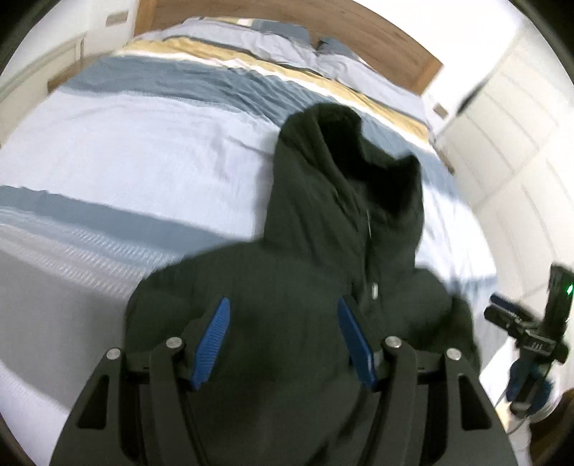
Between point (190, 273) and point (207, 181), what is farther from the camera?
point (207, 181)

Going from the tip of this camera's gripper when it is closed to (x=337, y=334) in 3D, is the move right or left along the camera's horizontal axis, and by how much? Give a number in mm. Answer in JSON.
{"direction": "right", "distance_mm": 54}

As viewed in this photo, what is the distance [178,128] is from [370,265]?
39.4cm

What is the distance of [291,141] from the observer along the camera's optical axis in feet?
1.015

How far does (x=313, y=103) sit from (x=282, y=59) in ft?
1.322

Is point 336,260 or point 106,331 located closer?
point 106,331

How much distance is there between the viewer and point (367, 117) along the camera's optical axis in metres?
0.684

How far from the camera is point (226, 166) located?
1.063 ft

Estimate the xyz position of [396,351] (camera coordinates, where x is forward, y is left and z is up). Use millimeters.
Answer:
(66, -41, -40)

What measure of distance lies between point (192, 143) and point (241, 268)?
250mm

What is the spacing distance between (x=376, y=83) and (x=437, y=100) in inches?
32.55

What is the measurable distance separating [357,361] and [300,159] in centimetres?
26.7

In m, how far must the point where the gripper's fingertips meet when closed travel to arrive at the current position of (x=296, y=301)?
0.087

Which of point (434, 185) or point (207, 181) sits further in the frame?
point (434, 185)

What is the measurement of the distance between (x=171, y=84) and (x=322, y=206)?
0.503 metres

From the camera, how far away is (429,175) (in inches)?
25.56

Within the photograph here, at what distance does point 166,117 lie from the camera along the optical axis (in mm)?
334

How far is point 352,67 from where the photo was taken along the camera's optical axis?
2.463 feet

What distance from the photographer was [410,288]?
295 millimetres

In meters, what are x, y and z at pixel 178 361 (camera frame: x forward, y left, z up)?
(0.065, 0.038, -0.043)

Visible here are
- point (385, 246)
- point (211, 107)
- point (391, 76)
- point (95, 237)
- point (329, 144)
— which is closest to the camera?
point (95, 237)

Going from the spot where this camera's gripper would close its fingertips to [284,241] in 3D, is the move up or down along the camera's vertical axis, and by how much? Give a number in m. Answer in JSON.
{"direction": "up", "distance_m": 0.035}

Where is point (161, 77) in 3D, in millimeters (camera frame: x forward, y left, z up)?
(399, 331, 443)

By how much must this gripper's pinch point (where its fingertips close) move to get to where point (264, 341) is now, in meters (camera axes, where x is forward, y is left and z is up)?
(0.049, 0.017, -0.053)

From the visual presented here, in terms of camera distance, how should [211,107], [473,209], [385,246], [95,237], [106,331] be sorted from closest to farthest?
[106,331]
[95,237]
[385,246]
[211,107]
[473,209]

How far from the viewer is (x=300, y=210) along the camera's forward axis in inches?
10.24

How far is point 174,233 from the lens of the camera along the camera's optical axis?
24.6cm
